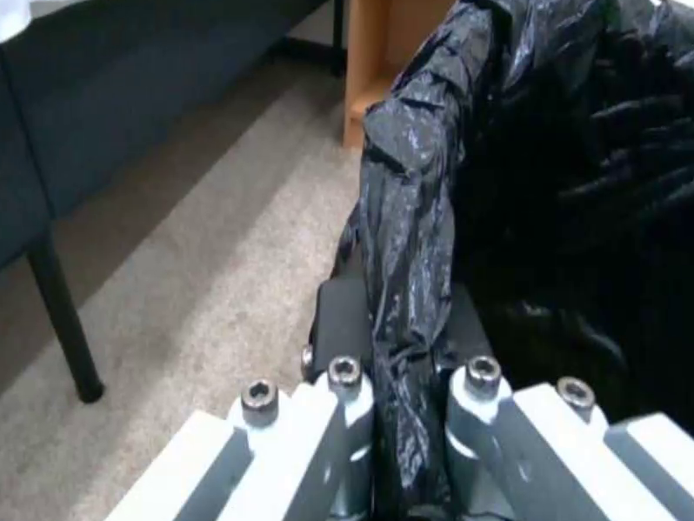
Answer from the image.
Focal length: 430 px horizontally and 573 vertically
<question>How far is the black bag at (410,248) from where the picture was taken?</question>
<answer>Depth: 0.106 m.</answer>
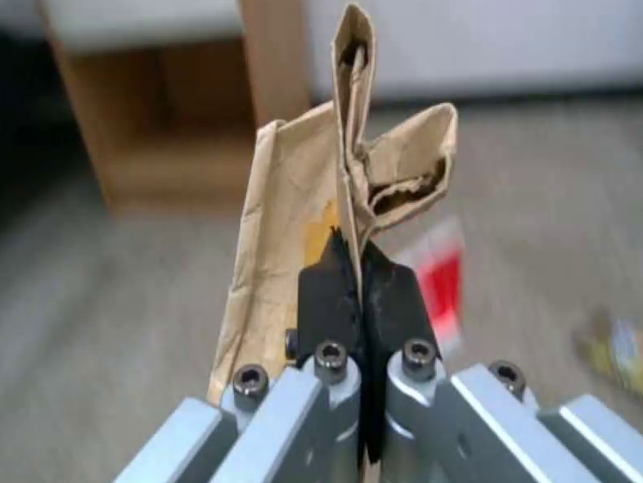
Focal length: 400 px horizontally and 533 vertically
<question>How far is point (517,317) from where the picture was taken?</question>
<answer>Depth: 0.616 m.</answer>
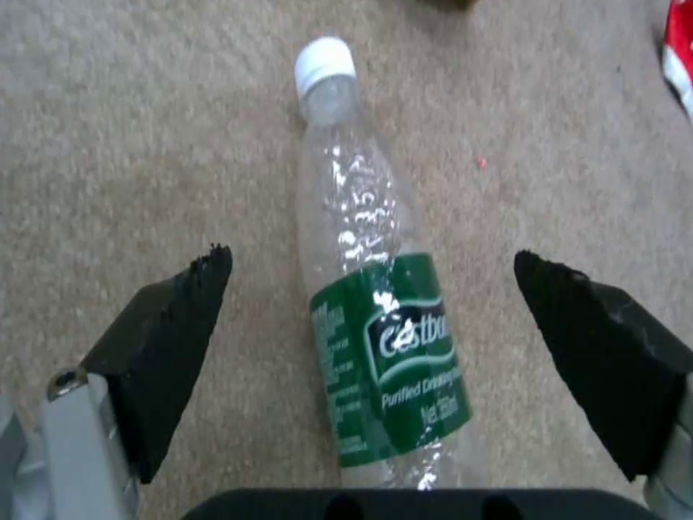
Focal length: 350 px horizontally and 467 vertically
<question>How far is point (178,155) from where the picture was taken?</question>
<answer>Depth: 0.176 m.</answer>
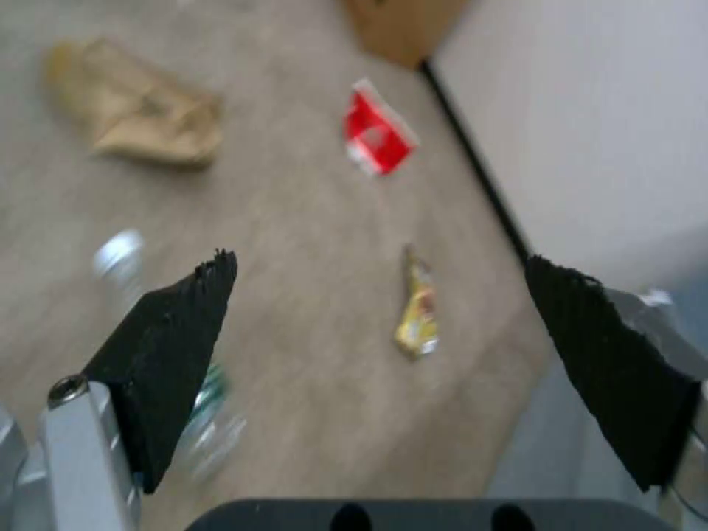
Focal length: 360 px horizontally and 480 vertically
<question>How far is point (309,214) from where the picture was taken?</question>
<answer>Depth: 0.587 m.</answer>
